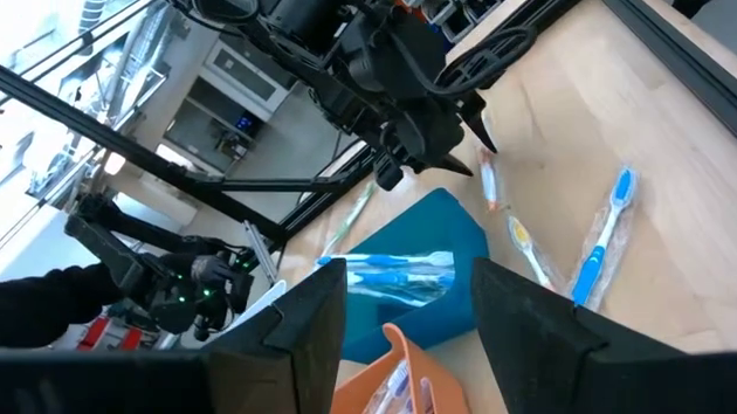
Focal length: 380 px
What depth does the camera see the point at (268, 284) at?
[A] 33.1 in
[B] 15.5 in

[A] 33.1 in

Checking: how far is the point at (488, 145) from my camera right now?
[A] 73.2 in
[B] 17.2 in
[C] 35.5 in

[B] 17.2 in

For my depth test, please say which of the point at (235, 130) and the point at (457, 85) is the farther object.
[A] the point at (457, 85)
[B] the point at (235, 130)

[B] the point at (235, 130)

Camera-to-point at (410, 50) range?
[A] 2.5 in
[B] 1.2 in
[C] 11.7 in
[D] 5.4 in

[C] 11.7 in

How far is the point at (457, 85) to the point at (399, 90)?
[A] 1.9 in
[B] 1.1 in
[C] 0.7 in

[A] 1.9 in

